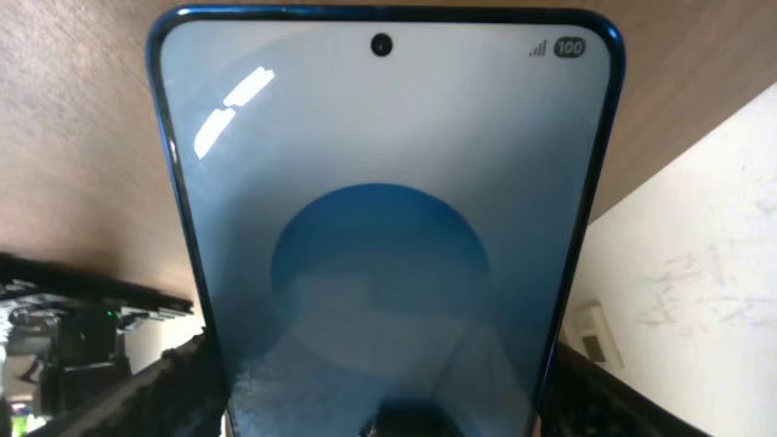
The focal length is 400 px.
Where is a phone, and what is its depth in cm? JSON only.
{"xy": [384, 132], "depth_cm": 6.9}
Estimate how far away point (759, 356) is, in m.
0.45
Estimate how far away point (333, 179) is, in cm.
7.2
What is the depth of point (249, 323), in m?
0.09
